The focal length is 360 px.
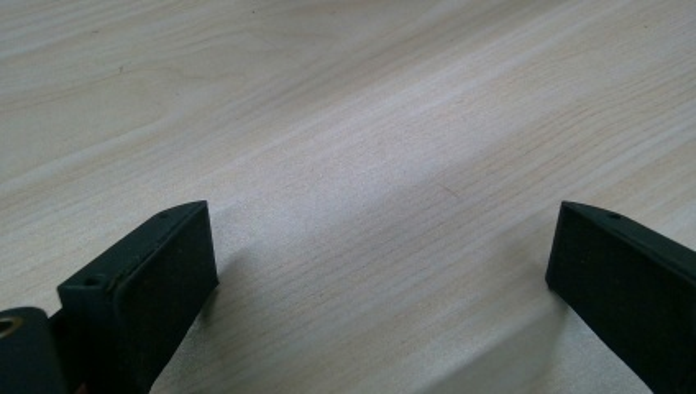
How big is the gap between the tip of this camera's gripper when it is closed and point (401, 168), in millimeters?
18

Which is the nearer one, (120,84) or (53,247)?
(53,247)

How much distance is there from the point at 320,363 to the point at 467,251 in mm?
50

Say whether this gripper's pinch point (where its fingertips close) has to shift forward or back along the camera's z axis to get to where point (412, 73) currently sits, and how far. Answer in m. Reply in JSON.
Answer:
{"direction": "forward", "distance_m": 0.018}

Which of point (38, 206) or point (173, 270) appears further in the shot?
point (38, 206)

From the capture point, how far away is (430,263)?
10.0 centimetres

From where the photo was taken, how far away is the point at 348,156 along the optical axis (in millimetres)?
116

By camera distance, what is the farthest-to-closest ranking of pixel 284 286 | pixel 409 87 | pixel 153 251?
pixel 409 87
pixel 284 286
pixel 153 251

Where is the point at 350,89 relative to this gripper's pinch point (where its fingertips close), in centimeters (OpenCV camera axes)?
(-0.9, -4.6, 1.5)

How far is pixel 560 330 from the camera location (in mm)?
92

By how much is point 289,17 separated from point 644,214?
0.143 metres

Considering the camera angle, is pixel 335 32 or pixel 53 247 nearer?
pixel 53 247

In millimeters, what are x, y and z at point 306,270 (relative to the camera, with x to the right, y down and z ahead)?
(-12, 20, 100)

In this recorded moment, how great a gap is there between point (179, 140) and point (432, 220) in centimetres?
8.7

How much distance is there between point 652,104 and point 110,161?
186mm

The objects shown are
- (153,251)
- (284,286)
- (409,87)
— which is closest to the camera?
(153,251)

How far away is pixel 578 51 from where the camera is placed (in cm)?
13.5

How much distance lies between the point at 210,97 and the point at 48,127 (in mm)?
57

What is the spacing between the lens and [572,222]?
7.8 cm

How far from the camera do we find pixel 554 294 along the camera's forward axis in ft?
0.314

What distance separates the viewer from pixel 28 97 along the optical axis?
13.0 cm

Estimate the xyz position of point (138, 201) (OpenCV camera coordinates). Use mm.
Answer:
(-65, 1, 111)

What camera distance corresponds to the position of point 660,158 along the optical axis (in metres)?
0.114

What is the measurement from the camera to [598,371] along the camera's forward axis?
0.087 meters

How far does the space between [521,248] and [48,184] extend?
148 mm

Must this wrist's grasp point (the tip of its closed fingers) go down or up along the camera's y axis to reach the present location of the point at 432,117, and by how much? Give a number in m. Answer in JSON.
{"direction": "up", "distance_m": 0.035}

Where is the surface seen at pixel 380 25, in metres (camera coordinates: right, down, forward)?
(0.013, -0.069, 0.143)
